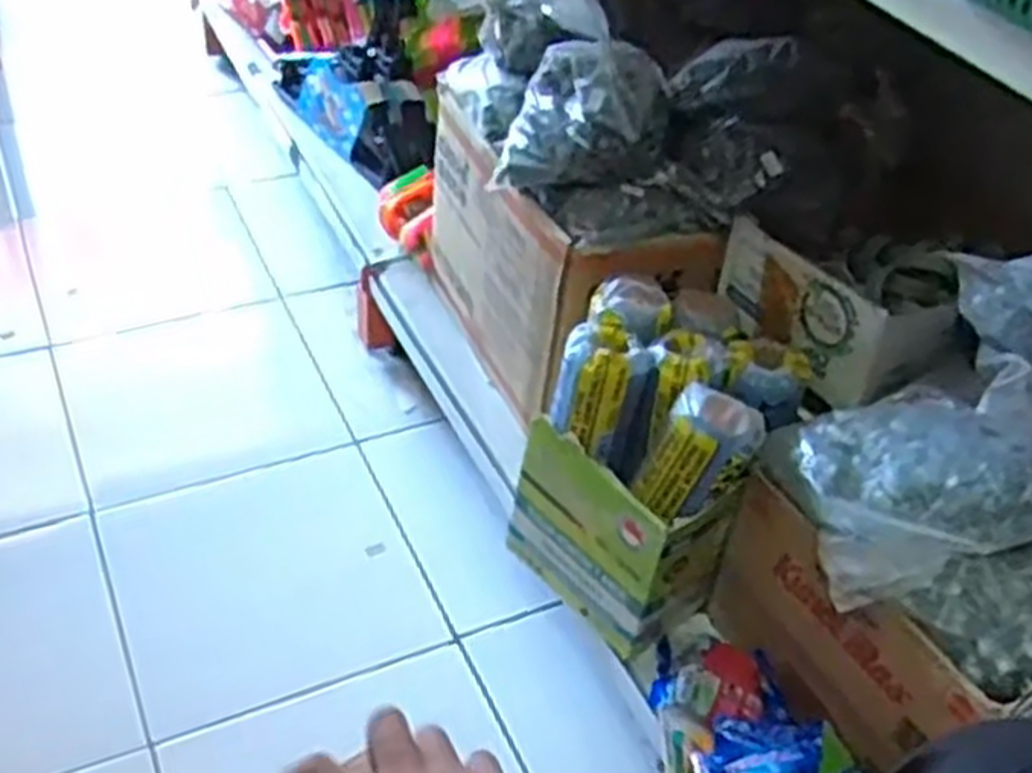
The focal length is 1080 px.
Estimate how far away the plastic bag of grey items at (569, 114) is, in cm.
96.2
